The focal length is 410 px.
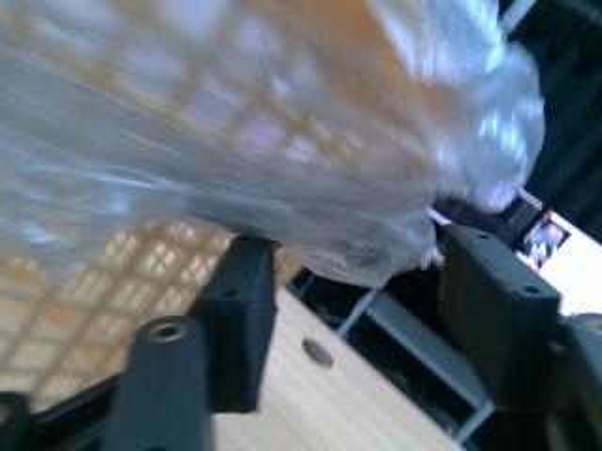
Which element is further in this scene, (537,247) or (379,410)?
(537,247)

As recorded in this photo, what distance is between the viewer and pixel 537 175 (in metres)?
2.025

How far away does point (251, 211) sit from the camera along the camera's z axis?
0.099 m

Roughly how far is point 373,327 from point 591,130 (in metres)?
1.506

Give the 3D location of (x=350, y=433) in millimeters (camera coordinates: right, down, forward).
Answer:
(52, 214, 417)

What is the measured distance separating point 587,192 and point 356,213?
233.6cm

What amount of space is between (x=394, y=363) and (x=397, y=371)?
1.70 inches

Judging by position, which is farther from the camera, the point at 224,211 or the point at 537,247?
the point at 537,247

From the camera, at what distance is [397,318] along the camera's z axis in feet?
6.918

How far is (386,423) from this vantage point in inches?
18.72

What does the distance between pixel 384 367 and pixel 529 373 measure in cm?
226.0

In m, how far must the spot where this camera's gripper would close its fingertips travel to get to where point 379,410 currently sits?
0.445

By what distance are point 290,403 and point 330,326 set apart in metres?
1.859

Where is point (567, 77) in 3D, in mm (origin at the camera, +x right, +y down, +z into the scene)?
(1357, -754, 2000)

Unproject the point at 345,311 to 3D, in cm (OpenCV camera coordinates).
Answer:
(25.0, 47.9, 228.1)

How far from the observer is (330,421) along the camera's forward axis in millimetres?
413

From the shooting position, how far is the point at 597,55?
6.415 ft

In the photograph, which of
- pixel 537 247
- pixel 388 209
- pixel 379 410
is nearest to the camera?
pixel 388 209

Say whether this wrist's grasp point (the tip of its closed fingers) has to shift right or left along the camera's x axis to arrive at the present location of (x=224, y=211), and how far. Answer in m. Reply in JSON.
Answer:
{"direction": "left", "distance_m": 0.033}

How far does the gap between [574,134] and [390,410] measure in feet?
6.758

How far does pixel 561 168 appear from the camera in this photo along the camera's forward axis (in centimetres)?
199.2

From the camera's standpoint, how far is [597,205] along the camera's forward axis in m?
1.935

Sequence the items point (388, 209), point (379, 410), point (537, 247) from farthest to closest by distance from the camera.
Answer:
point (537, 247)
point (379, 410)
point (388, 209)

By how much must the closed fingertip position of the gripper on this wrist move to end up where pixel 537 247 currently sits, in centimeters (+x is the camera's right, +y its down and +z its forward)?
(111.7, 9.7, 178.3)

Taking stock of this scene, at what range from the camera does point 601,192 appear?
1.933m

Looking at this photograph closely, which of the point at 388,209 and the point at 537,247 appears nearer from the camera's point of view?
the point at 388,209
